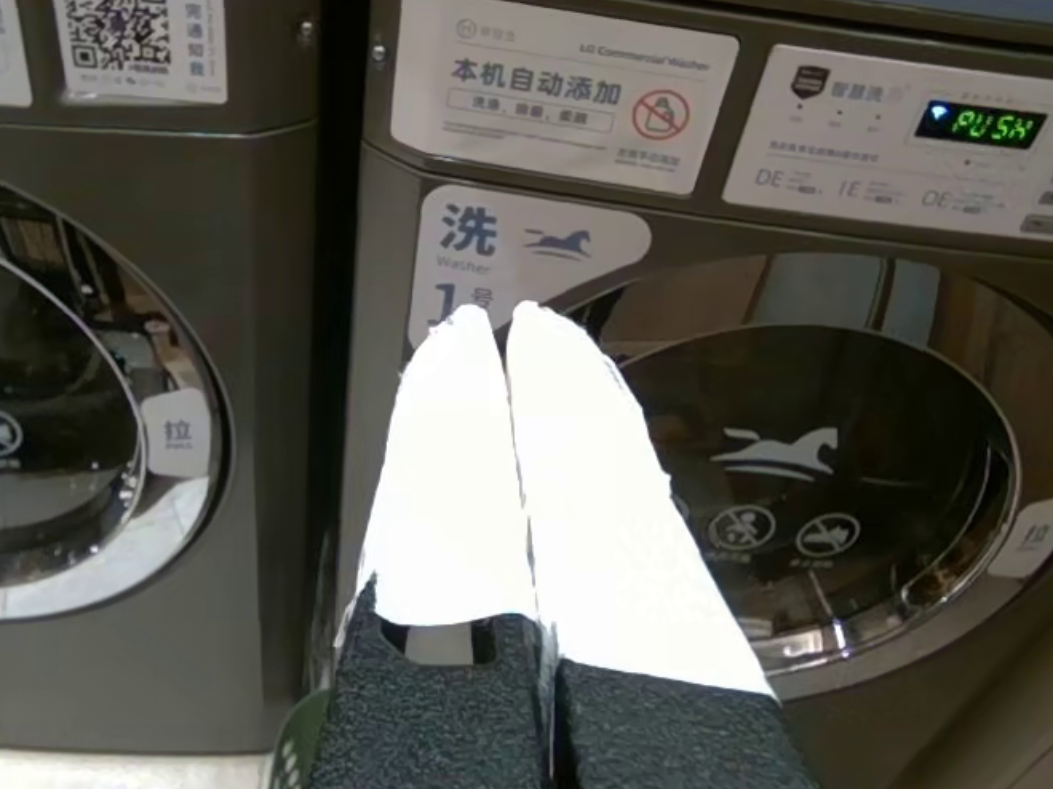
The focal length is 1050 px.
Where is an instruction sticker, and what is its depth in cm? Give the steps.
Location: (536, 88)
Edges: (396, 63), (714, 118)
Apparent size = sqrt((714 - 396)**2 + (118 - 63)**2) = 323 px
Physical size ~ 19.3 cm
Distance = focal length * physical size / apparent size = 1050 * 19.3 / 323 = 62.7 cm
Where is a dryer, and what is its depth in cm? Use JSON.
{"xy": [941, 216], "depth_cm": 65.4}
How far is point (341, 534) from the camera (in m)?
0.974
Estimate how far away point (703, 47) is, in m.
0.592
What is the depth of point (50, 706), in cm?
118.0
